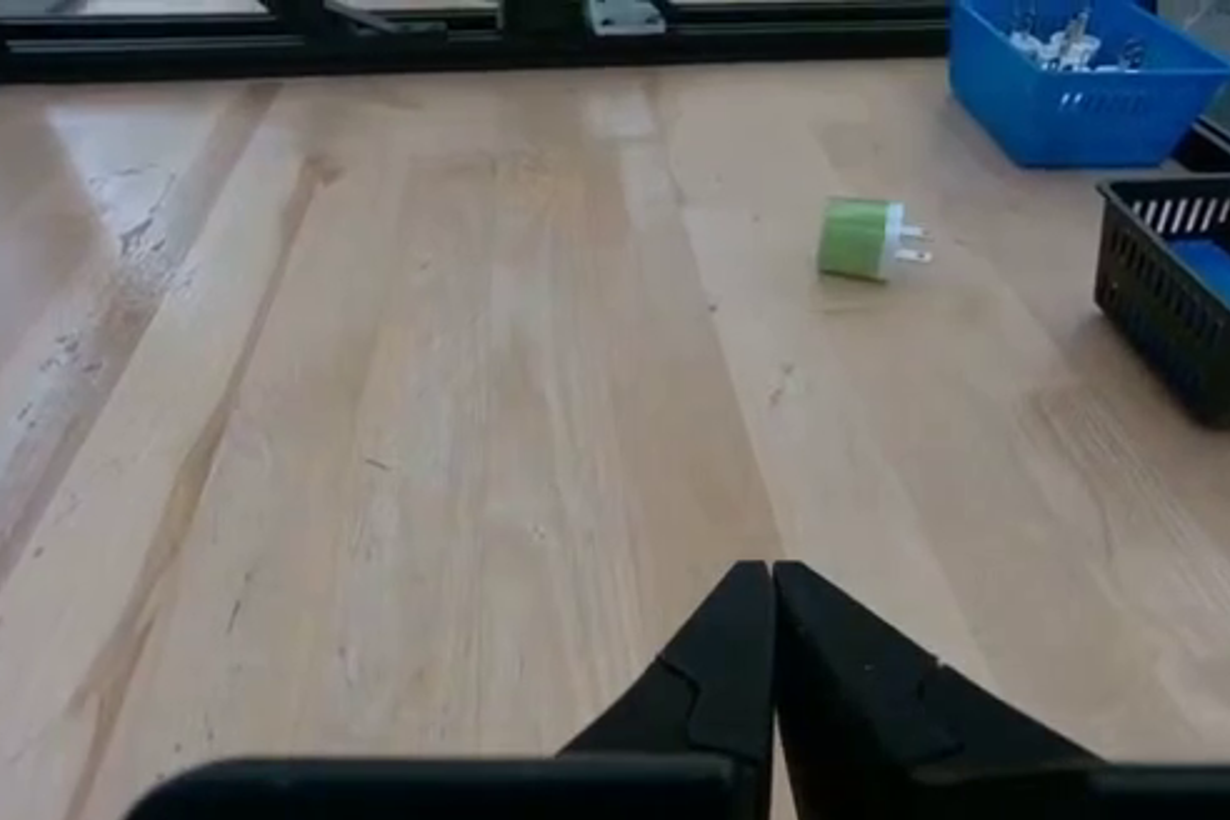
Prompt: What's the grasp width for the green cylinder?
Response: 36 millimeters

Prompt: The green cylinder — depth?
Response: 367 millimeters

